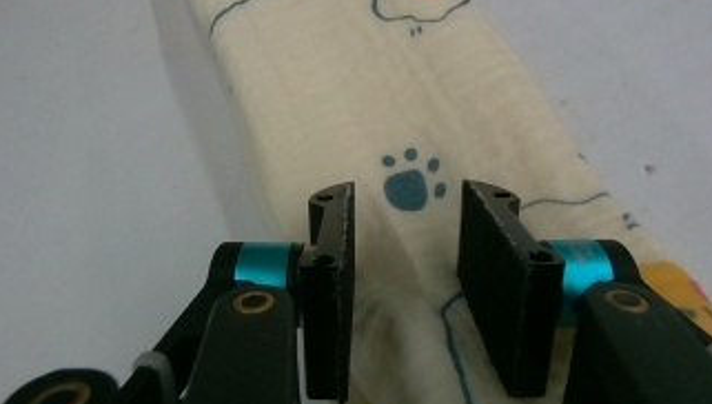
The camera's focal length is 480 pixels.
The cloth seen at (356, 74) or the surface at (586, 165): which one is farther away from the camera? cloth seen at (356, 74)
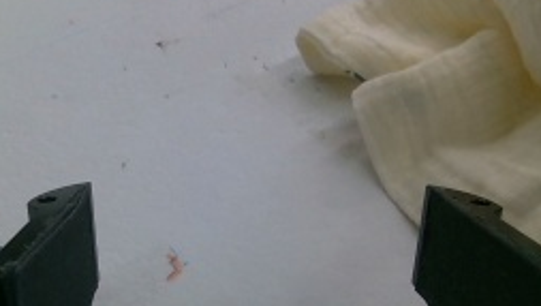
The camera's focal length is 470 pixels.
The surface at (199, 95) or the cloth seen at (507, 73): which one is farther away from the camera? surface at (199, 95)
